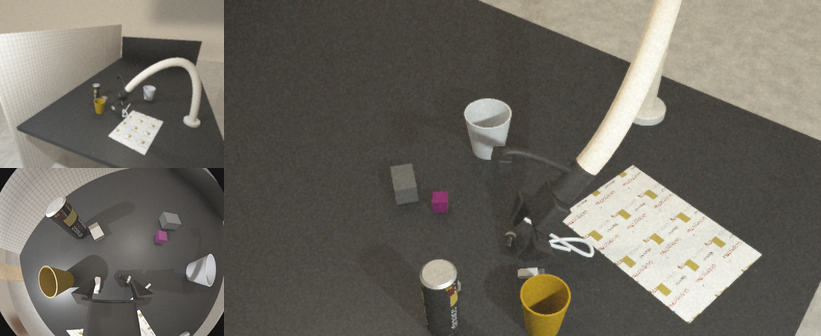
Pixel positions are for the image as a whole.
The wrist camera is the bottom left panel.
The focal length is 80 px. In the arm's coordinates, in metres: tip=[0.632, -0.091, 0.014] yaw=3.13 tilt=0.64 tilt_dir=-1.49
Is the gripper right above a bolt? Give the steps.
Bolt: pixel (126, 278)
Where the gripper would land, going straight down: (113, 279)
Error right in the picture ≈ 0.030 m
Error up in the picture ≈ 0.005 m
Picture right, in the arm's axes = (cos(yaw), sin(yaw)) = (cos(3.13), sin(3.13)) = (-1.000, 0.012)
Picture up, in the arm's axes = (-sin(yaw), cos(yaw)) = (-0.012, -1.000)
Move = error right × picture right + error up × picture up = 0.030 × (-1.000, 0.012) + 0.005 × (-0.012, -1.000) = (-0.030, -0.005) m
New position = tip + move = (0.632, -0.091) + (-0.030, -0.005) = (0.602, -0.096) m
Distance to move = √((-0.030)² + (-0.005)²) = 0.030 m
Lined up (within 0.02 m)? 0.030 ≥ 0.02, so no
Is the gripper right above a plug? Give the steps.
Plug: pixel (97, 284)
Where the gripper would land, going straight down: (113, 279)
Error right in the picture ≈ -0.042 m
Error up in the picture ≈ -0.014 m
Picture right, in the arm's axes = (cos(yaw), sin(yaw)) = (cos(3.13), sin(3.13)) = (-1.000, 0.012)
Picture up, in the arm's axes = (-sin(yaw), cos(yaw)) = (-0.012, -1.000)
Move = error right × picture right + error up × picture up = -0.042 × (-1.000, 0.012) + (-0.014) × (-0.012, -1.000) = (0.042, 0.013) m
New position = tip + move = (0.632, -0.091) + (0.042, 0.013) = (0.674, -0.078) m
Distance to move = √(0.042² + 0.013²) = 0.044 m
Lined up (within 0.02 m)? 0.044 ≥ 0.02, so no
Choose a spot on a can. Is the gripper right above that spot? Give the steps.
Can: pixel (66, 218)
Where the gripper would land, going straight down: (113, 279)
Error right in the picture ≈ -0.089 m
Error up in the picture ≈ 0.122 m
Picture right, in the arm's axes = (cos(yaw), sin(yaw)) = (cos(3.13), sin(3.13)) = (-1.000, 0.012)
Picture up, in the arm's axes = (-sin(yaw), cos(yaw)) = (-0.012, -1.000)
Move = error right × picture right + error up × picture up = -0.089 × (-1.000, 0.012) + 0.122 × (-0.012, -1.000) = (0.088, -0.123) m
New position = tip + move = (0.632, -0.091) + (0.088, -0.123) = (0.720, -0.214) m
Distance to move = √(0.088² + (-0.123)²) = 0.151 m
Lined up (within 0.02 m)? 0.151 ≥ 0.02, so no
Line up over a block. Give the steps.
Block: pixel (96, 231)
Where the gripper would land, going straight down: (113, 279)
Error right in the picture ≈ -0.047 m
Error up in the picture ≈ 0.125 m
Picture right, in the arm's axes = (cos(yaw), sin(yaw)) = (cos(3.13), sin(3.13)) = (-1.000, 0.012)
Picture up, in the arm's axes = (-sin(yaw), cos(yaw)) = (-0.012, -1.000)
Move = error right × picture right + error up × picture up = -0.047 × (-1.000, 0.012) + 0.125 × (-0.012, -1.000) = (0.045, -0.126) m
New position = tip + move = (0.632, -0.091) + (0.045, -0.126) = (0.677, -0.217) m
Distance to move = √(0.045² + (-0.126)²) = 0.134 m
Lined up to begin with (within 0.02 m)? 0.134 ≥ 0.02, so no
